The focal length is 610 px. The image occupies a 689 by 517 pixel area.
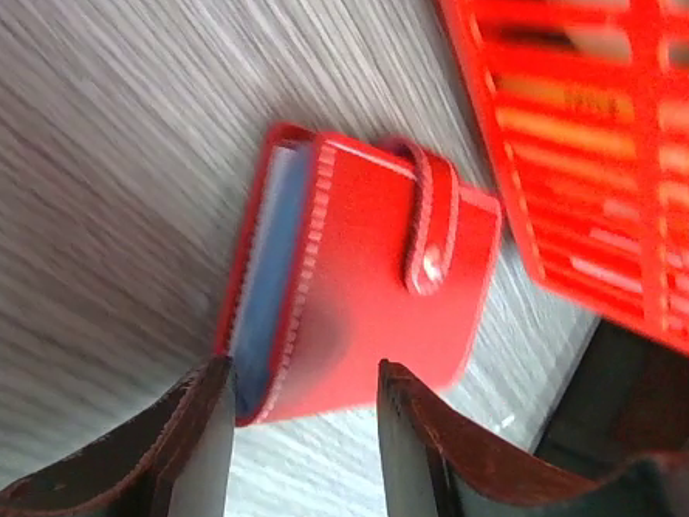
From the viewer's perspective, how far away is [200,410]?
10.1 cm

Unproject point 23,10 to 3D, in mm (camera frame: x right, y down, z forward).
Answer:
(-54, -42, 102)

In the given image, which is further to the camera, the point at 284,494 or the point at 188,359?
the point at 284,494

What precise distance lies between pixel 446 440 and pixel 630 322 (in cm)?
18.0

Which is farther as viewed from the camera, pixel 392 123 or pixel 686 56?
pixel 392 123

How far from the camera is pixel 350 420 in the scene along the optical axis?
212mm

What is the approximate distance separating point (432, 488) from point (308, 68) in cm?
11.0

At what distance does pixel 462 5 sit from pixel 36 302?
0.419ft

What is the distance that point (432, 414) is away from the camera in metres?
0.101

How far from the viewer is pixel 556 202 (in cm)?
21.3

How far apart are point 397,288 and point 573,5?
0.083 m

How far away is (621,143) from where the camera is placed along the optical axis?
171 mm

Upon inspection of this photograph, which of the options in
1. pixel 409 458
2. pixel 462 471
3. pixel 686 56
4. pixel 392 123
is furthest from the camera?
pixel 392 123

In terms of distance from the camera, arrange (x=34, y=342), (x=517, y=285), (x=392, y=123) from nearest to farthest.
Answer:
(x=34, y=342) < (x=392, y=123) < (x=517, y=285)

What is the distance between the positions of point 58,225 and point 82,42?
1.34 inches

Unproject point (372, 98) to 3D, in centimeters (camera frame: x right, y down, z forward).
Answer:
(0.8, -4.5, 17.5)

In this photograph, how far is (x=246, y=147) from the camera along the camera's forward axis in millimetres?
145

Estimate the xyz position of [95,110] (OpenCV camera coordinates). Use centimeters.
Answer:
(-4.7, -2.8, 11.5)

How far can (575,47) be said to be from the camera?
0.158 metres

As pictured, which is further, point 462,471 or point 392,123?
point 392,123

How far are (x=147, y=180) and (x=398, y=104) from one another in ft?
0.283

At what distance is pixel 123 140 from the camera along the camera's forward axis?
121 mm

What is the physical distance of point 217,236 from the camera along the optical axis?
145 mm
